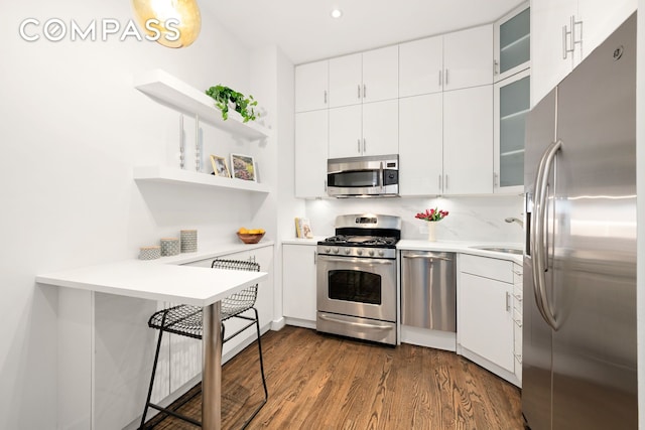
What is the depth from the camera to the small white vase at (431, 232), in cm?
285.6
